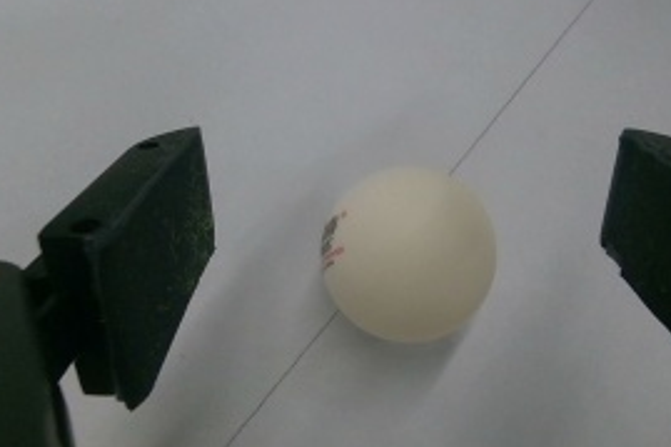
> I'm wondering whether the white ball near x=407, y=238 is less wide than 55 mm.
yes
> Depth estimate for the white ball near x=407, y=238, please. Measure in millimetres. No need to be exact. Reply in plain English.
Its depth is about 108 mm.
